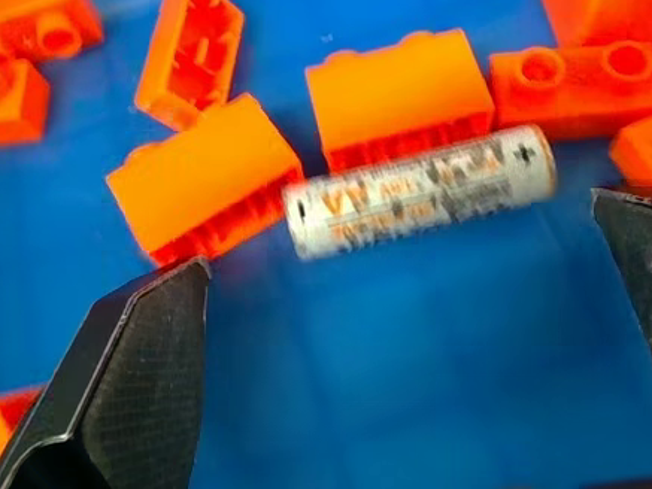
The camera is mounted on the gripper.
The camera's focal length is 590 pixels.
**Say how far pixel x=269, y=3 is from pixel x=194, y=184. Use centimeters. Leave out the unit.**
5.8

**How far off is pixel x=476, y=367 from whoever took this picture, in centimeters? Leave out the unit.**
10.3

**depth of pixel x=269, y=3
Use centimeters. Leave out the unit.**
13.9

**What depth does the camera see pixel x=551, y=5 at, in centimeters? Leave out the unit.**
12.4

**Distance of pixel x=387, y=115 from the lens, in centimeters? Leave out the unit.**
10.7

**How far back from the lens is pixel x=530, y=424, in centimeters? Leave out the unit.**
9.8

